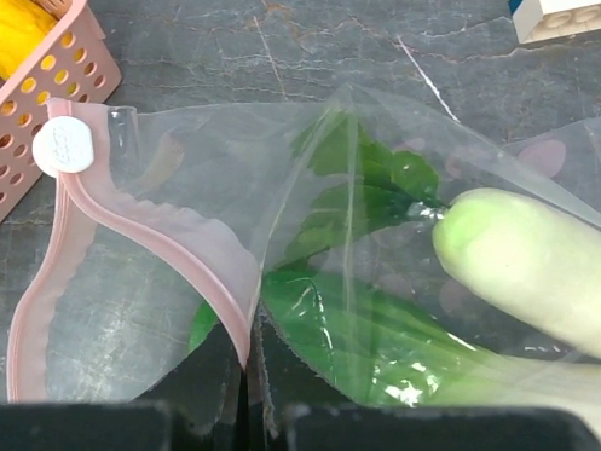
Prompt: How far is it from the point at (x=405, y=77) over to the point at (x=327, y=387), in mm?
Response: About 272 millimeters

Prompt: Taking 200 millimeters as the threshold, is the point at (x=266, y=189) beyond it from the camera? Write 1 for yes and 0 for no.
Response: 1

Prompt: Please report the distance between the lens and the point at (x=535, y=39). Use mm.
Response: About 328 millimeters

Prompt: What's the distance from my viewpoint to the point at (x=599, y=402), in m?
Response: About 0.252 meters

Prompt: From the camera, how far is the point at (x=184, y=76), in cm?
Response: About 32.5 centimeters

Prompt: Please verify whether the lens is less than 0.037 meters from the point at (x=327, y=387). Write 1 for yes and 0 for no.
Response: 0

